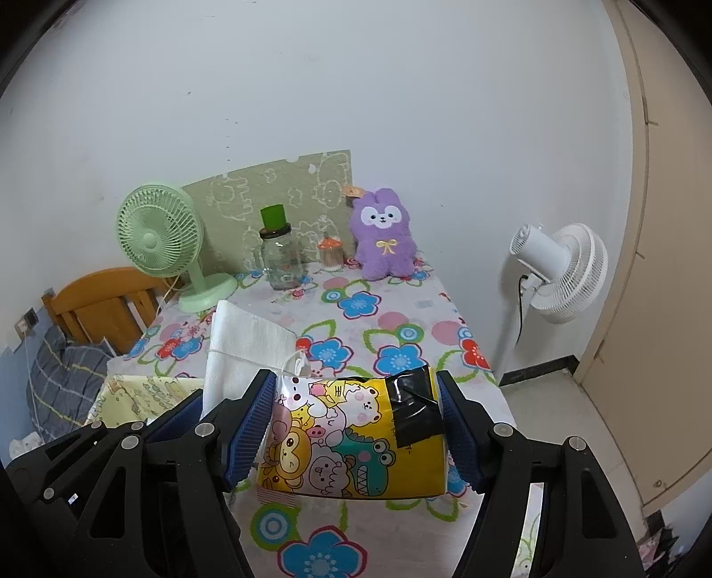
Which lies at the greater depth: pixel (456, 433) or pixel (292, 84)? pixel (292, 84)
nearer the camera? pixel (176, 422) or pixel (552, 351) pixel (176, 422)
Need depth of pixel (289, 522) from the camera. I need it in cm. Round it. approx. 21 cm
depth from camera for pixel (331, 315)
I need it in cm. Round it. approx. 51 cm
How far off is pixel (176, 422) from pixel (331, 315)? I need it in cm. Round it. approx. 42 cm
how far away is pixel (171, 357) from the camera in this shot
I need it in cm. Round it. approx. 45 cm
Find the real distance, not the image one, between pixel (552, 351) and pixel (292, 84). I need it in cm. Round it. approx. 141 cm
